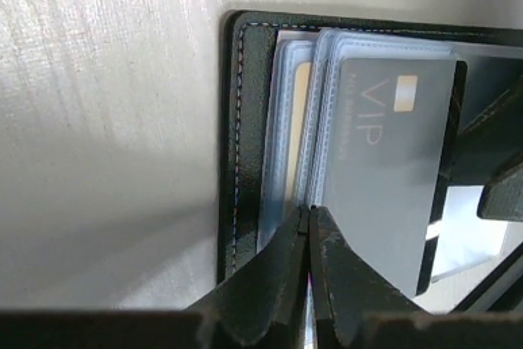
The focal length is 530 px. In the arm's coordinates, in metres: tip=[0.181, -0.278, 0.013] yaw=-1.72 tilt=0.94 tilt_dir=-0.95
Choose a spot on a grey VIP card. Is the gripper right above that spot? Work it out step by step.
Grey VIP card: pixel (387, 127)
Going straight down, the gripper lands at: (288, 210)
Error right in the picture ≈ 0.025 m
Error up in the picture ≈ 0.023 m
Picture right, in the arm's axes = (cos(yaw), sin(yaw)) = (cos(-1.72), sin(-1.72)) = (-0.149, -0.989)
Picture up, in the arm's axes = (-sin(yaw), cos(yaw)) = (0.989, -0.149)
Move = error right × picture right + error up × picture up = 0.025 × (-0.149, -0.989) + 0.023 × (0.989, -0.149) = (0.019, -0.028) m
Target = tip + move = (0.181, -0.278) + (0.019, -0.028) = (0.200, -0.306) m
Length of the move = √(0.019² + (-0.028)²) = 0.034 m
Lined up (within 0.02 m)? 0.034 ≥ 0.02, so no
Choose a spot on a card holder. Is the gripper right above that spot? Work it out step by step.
Card holder: pixel (249, 29)
Going straight down, the gripper lands at: (288, 210)
Error right in the picture ≈ -0.014 m
Error up in the picture ≈ 0.052 m
Picture right, in the arm's axes = (cos(yaw), sin(yaw)) = (cos(-1.72), sin(-1.72)) = (-0.149, -0.989)
Picture up, in the arm's axes = (-sin(yaw), cos(yaw)) = (0.989, -0.149)
Move = error right × picture right + error up × picture up = -0.014 × (-0.149, -0.989) + 0.052 × (0.989, -0.149) = (0.054, 0.006) m
Target = tip + move = (0.181, -0.278) + (0.054, 0.006) = (0.235, -0.272) m
Length of the move = √(0.054² + 0.006²) = 0.054 m
Lined up (within 0.02 m)? 0.054 ≥ 0.02, so no
